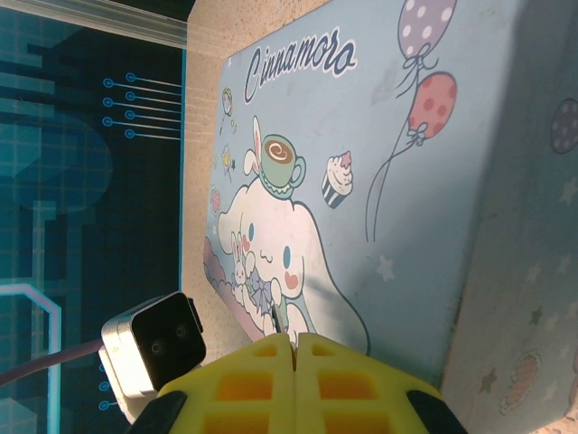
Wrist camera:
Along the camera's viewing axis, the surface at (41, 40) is 24.2 inches out.
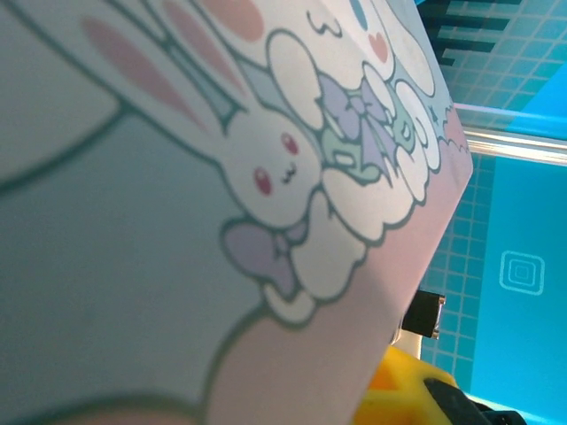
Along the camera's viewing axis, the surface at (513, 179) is 27.9 inches out.
